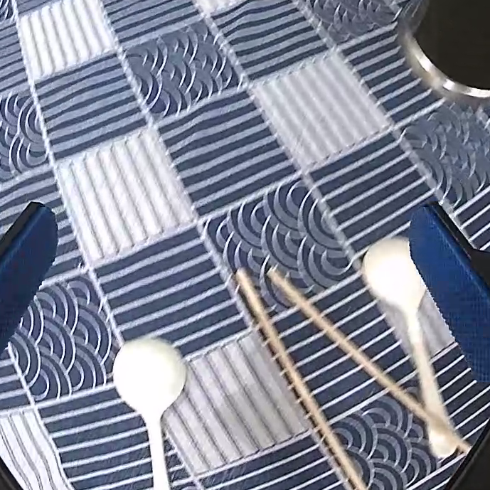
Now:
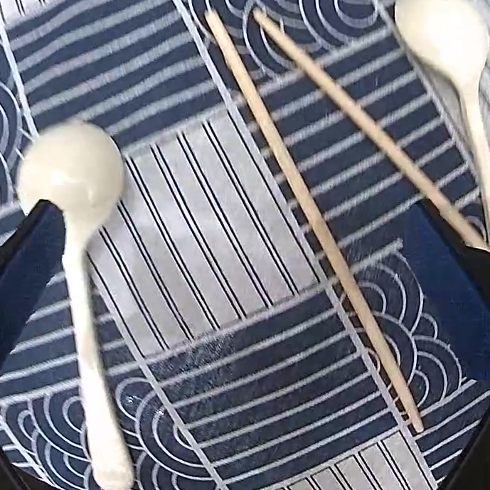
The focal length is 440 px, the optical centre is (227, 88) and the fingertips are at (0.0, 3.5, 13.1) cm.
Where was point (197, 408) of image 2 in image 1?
out of view
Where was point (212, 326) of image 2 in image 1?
[240, 456]
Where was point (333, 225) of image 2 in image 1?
[318, 397]
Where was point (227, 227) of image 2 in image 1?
[250, 400]
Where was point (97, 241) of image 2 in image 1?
[168, 409]
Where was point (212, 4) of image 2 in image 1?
[240, 261]
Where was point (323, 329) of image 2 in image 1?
[310, 457]
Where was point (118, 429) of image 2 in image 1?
out of view
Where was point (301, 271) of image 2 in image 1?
[296, 424]
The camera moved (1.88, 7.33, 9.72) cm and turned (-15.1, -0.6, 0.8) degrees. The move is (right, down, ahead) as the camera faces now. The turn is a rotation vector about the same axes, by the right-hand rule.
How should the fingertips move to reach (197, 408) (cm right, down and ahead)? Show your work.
In image 1: out of view, so can't triangulate
Depth by eye ≈ 14.0 cm
Right of the camera ≈ -1.2 cm
Down from the camera ≈ 12.7 cm
From the fingertips = (right, down, depth) - fingertips = (-1.2, 12.7, 14.0) - (0.0, 3.5, 13.1) = (-1.2, 9.2, 0.9) cm
Would closing now pinch that exact spot? no
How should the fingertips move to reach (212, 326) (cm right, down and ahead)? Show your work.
In image 1: (240, 456)
Lens distortion: too large to triangulate
Depth by eye ≈ 15.1 cm
Right of the camera ≈ -0.6 cm
Down from the camera ≈ 9.1 cm
From the fingertips = (right, down, depth) - fingertips = (-0.6, 9.1, 15.1) - (0.0, 3.5, 13.1) = (-0.6, 5.6, 2.0) cm
Would closing now pinch that exact spot? no
